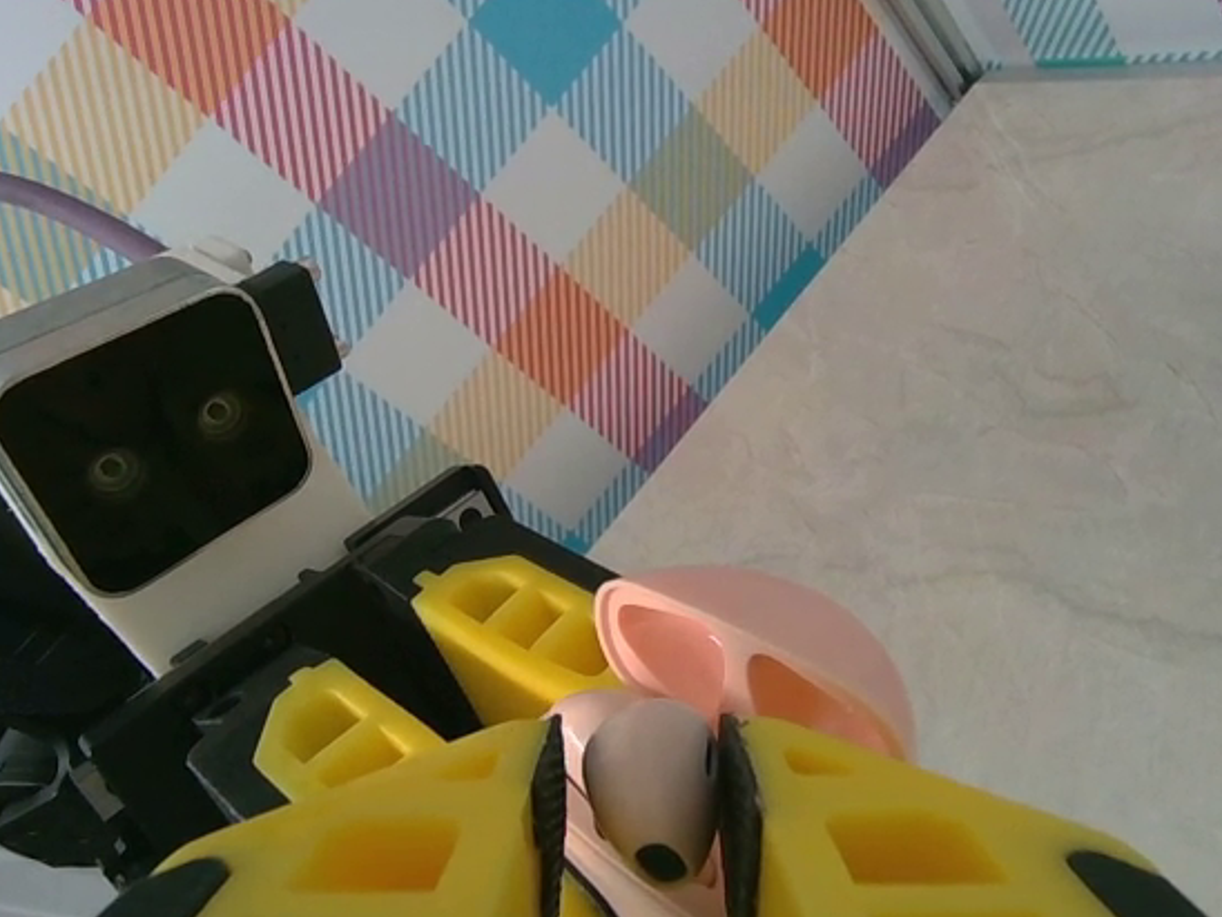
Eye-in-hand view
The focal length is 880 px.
How long is the earbud in millimetres? ~17 mm
Determine the physical width of the earbud. Use millimetres. ~12 mm
